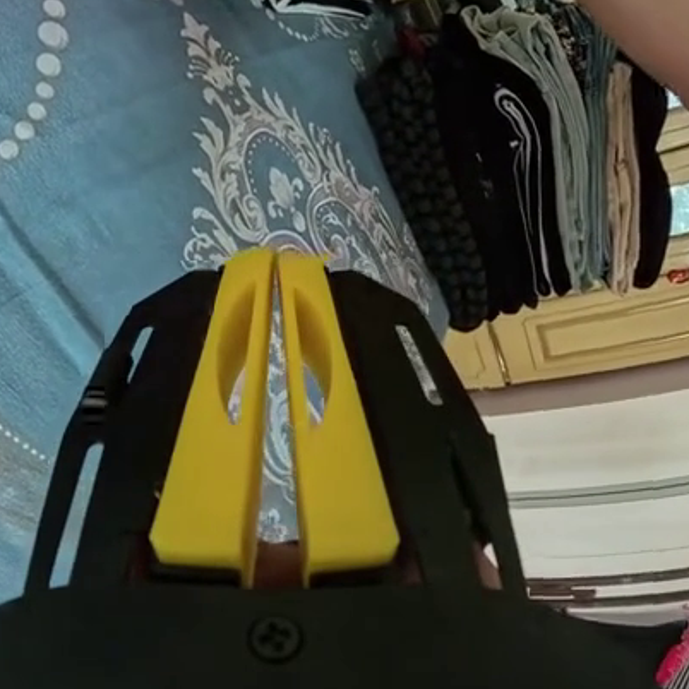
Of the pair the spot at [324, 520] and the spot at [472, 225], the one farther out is the spot at [472, 225].
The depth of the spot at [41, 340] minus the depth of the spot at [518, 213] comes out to -48.1 centimeters.
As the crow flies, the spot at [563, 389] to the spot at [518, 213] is 146.0 centimeters.
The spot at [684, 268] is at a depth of 147.8 centimeters.
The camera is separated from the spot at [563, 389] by 194.7 centimeters.
